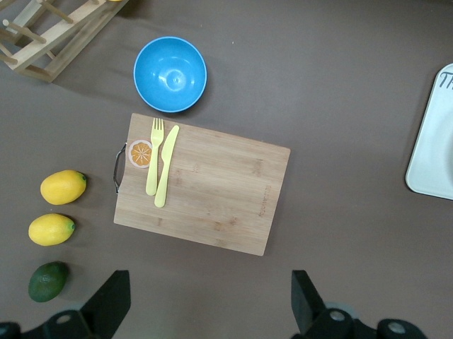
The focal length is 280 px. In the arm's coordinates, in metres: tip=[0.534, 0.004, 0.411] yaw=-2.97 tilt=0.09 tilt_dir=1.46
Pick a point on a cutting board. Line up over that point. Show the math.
Cutting board: pixel (225, 179)
Spot straight below the gripper: (228, 168)
Error right in the image ~ -0.007 m
Error up in the image ~ -0.023 m
Image right, in the arm's axes = (cos(yaw), sin(yaw)) = (cos(-2.97), sin(-2.97)) = (-0.985, -0.171)
Image up, in the arm's axes = (-sin(yaw), cos(yaw)) = (0.171, -0.985)
Move = error right * image right + error up * image up = -0.007 * (-0.985, -0.171) + (-0.023) * (0.171, -0.985) = (0.003, 0.024) m
Target = tip + move = (0.534, 0.004) + (0.003, 0.024) = (0.537, 0.028) m
Length of the move = sqrt(0.003**2 + 0.024**2) = 0.024 m
Lined up already (within 0.02 m)? 0.024 >= 0.02, so no
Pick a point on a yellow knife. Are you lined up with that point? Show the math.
Yellow knife: pixel (167, 150)
Spot straight below the gripper: (228, 168)
Error right in the image ~ -0.122 m
Error up in the image ~ 0.040 m
Image right, in the arm's axes = (cos(yaw), sin(yaw)) = (cos(-2.97), sin(-2.97)) = (-0.985, -0.171)
Image up, in the arm's axes = (-sin(yaw), cos(yaw)) = (0.171, -0.985)
Move = error right * image right + error up * image up = -0.122 * (-0.985, -0.171) + 0.040 * (0.171, -0.985) = (0.127, -0.019) m
Target = tip + move = (0.534, 0.004) + (0.127, -0.019) = (0.661, -0.015) m
Length of the move = sqrt(0.127**2 + (-0.019)**2) = 0.128 m
Lined up (within 0.02 m)? 0.128 >= 0.02, so no
